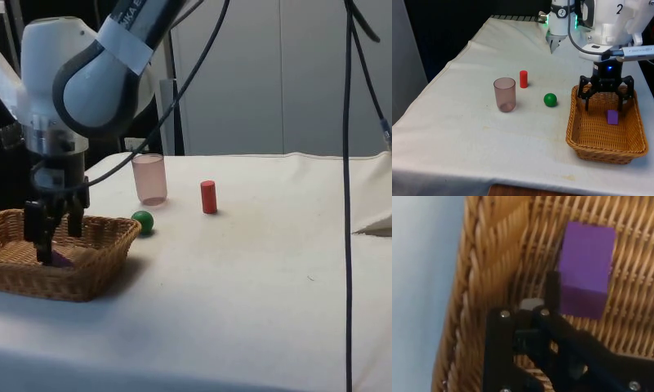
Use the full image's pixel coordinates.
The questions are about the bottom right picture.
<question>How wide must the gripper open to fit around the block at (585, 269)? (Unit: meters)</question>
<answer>0.031 meters</answer>
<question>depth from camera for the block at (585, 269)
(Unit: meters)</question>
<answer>0.245 meters</answer>
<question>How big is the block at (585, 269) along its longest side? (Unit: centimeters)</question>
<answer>5.8 centimeters</answer>
